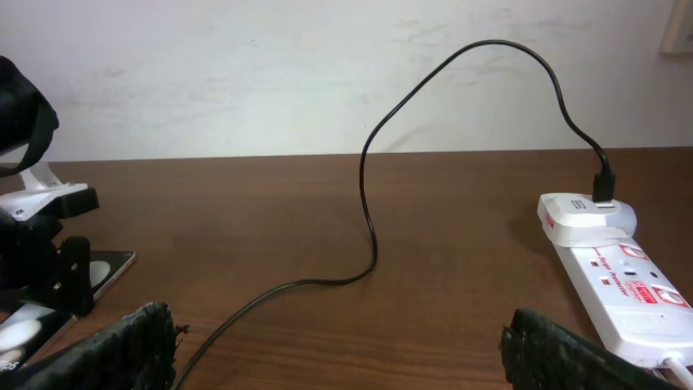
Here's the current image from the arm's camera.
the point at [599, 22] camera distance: 48 centimetres.
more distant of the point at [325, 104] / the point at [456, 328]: The point at [325, 104].
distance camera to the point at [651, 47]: 49 centimetres.
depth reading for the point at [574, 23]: 49 centimetres.
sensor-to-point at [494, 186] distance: 49 centimetres.
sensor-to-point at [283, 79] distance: 59 centimetres.
